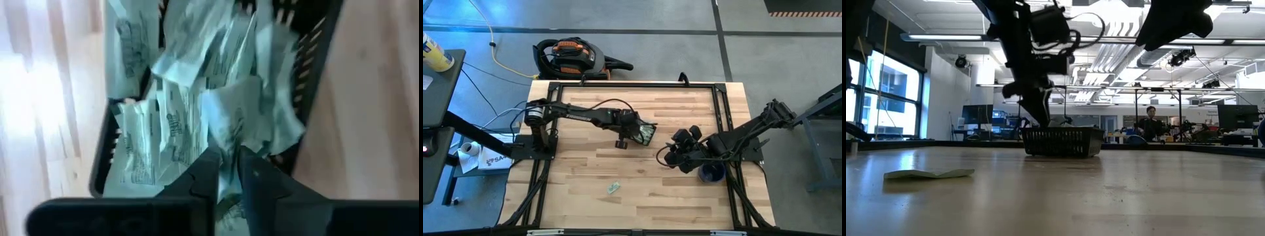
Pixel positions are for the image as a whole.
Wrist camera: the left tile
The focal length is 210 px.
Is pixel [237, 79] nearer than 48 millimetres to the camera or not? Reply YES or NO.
NO.

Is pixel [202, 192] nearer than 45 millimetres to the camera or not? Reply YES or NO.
NO.

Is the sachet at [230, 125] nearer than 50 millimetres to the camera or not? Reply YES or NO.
NO.

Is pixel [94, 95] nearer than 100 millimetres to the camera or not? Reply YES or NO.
NO.

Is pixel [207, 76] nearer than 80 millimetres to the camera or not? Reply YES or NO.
NO.

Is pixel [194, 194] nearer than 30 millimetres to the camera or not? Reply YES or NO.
NO.

